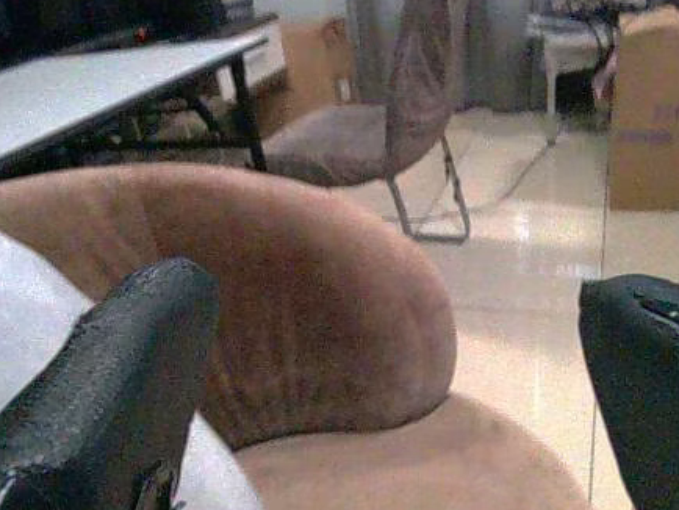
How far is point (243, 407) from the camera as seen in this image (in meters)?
0.769

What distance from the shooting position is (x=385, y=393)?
76.8 centimetres

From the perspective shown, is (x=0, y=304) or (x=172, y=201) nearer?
(x=0, y=304)

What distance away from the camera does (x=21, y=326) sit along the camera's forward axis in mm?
420

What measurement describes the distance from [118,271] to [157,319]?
2.215 ft

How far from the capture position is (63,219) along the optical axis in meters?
0.711

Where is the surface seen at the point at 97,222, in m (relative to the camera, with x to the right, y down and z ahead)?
(-0.272, -0.036, 0.723)

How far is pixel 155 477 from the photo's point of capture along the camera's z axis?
0.244ft

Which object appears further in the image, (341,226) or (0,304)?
(341,226)

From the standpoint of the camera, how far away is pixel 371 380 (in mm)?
760

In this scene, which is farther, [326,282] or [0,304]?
[326,282]

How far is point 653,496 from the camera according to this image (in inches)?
3.20

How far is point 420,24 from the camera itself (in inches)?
51.76

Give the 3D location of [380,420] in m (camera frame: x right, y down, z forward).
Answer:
(0.050, 0.201, 0.782)

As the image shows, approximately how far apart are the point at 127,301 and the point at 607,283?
0.068 metres

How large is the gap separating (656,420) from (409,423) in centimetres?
73.6

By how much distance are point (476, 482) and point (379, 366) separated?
0.167 meters

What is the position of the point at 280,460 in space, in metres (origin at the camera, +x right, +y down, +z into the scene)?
(-0.069, 0.240, 0.750)

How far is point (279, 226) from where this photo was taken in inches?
29.25

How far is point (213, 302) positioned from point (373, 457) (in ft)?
2.189

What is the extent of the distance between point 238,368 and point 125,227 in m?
0.207
